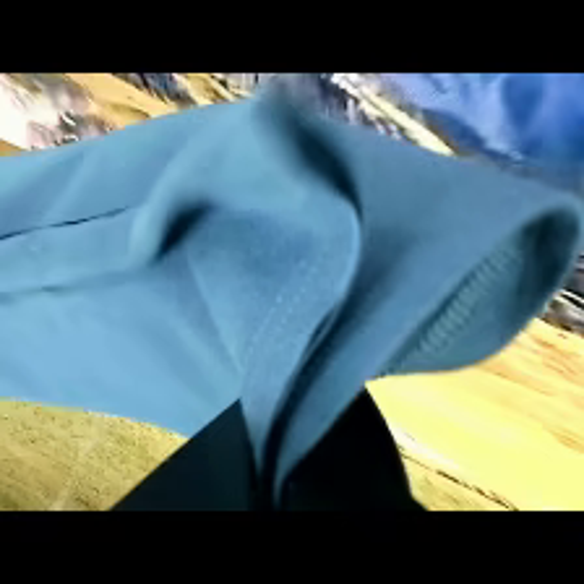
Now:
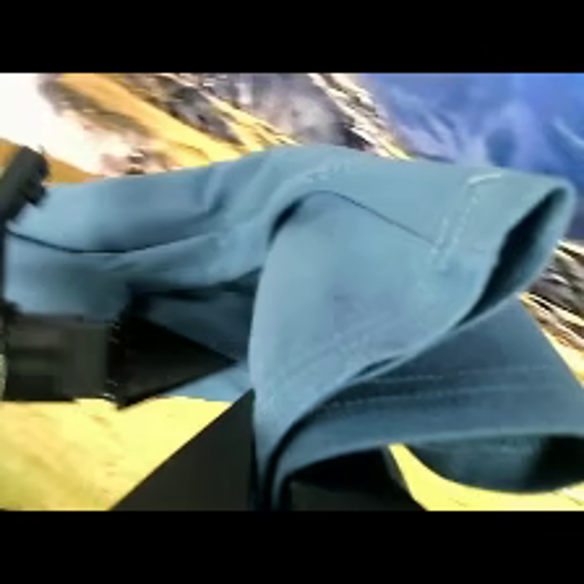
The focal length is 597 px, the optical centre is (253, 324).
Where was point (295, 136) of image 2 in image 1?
[255, 90]
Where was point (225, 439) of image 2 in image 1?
on the gripper
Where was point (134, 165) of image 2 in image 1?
[68, 134]
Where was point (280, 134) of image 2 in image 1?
[235, 88]
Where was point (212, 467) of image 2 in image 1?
on the gripper
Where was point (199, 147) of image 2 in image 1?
[141, 109]
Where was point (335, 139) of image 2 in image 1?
[303, 92]
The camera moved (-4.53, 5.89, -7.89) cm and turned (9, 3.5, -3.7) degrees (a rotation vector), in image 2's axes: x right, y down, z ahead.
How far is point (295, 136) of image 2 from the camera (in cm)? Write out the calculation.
Same point in image 1: (255, 90)
Lens distortion: small
With the camera's turn undone = (255, 90) rotated by (-9, -3.5, 3.7) degrees = (231, 192)
Shift in x = 231 - 295 = -64 px
Pixels from centre = 231 - 253 = -22 px
Depth = (focal length * move right - pixels from centre * move ahead) / shift = (597 * (-4.53) - (-22) * (-7.89)) / (-64) = (-2704.41 - 173.58) / (-64) = -2877.99 / (-64) = 45.0 cm
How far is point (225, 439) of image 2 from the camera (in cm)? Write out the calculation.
Same point in image 1: it moves with the camera, so can't triangulate
Depth ≈ 12.6 cm
